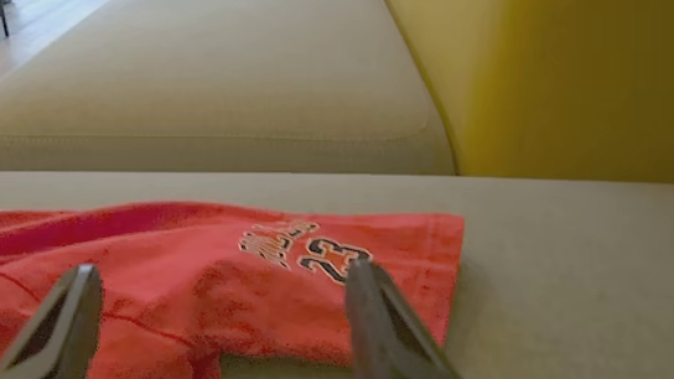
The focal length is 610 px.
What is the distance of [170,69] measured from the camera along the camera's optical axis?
0.707 meters

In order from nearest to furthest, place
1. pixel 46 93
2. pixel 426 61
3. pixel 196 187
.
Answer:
1. pixel 196 187
2. pixel 46 93
3. pixel 426 61

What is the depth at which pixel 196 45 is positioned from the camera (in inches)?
31.71

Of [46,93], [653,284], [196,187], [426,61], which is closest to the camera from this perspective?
[653,284]

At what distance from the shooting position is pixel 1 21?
2473 mm

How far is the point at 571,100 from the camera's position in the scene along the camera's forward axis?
587 mm

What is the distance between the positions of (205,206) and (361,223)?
8.7cm

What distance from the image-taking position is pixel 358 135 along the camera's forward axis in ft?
2.120

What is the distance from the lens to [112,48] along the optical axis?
0.786 meters

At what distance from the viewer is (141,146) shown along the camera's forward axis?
0.613 meters

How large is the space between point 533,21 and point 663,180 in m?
0.187

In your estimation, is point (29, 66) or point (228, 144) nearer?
point (228, 144)

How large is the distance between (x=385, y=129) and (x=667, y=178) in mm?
253

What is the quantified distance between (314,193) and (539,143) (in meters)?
0.269

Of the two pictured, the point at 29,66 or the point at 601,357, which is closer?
the point at 601,357

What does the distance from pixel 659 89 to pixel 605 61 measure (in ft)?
0.173

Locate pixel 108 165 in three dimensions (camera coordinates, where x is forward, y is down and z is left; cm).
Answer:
(61.0, -2.6, 23.6)

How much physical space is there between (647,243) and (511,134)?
0.241 metres

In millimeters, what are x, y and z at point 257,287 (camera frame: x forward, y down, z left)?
(262, 43, 34)

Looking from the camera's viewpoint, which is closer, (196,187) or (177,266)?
(177,266)

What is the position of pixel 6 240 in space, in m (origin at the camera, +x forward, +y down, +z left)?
(0.283, 0.025, 0.165)

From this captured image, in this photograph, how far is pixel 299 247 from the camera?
1.008 ft

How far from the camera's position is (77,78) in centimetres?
68.9
